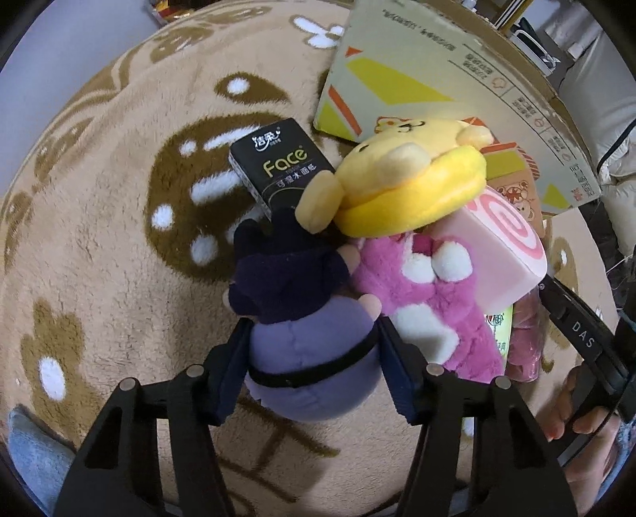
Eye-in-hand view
| pixel [131, 320]–pixel [114, 287] distance (inches) | 1.0 |
| pixel [452, 172]–pixel [445, 130] distance (inches) | 1.1 |
| pixel [156, 116]–pixel [180, 254] distance (inches) | 4.5 |
| pixel [445, 130] or pixel [156, 116] farther away | pixel [156, 116] |
